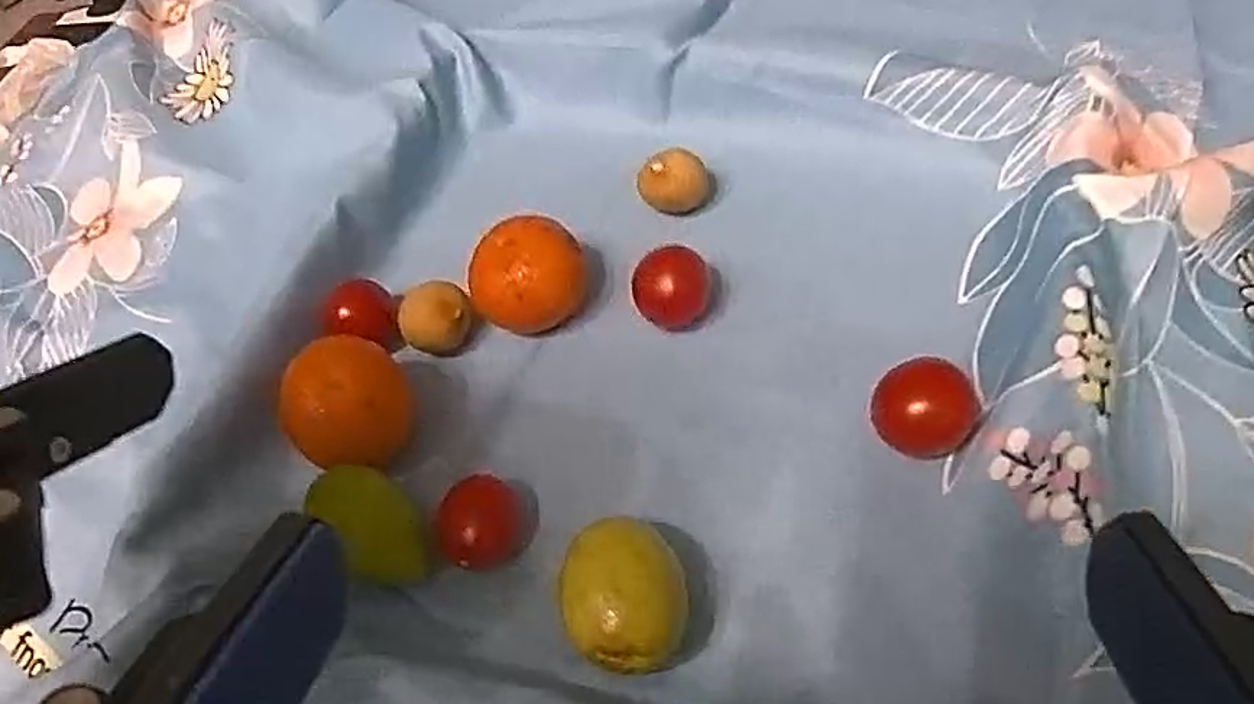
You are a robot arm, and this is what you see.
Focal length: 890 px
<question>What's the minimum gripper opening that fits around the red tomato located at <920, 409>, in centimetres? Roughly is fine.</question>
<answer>3 cm</answer>
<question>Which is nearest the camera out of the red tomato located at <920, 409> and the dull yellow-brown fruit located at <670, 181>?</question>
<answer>The red tomato</answer>
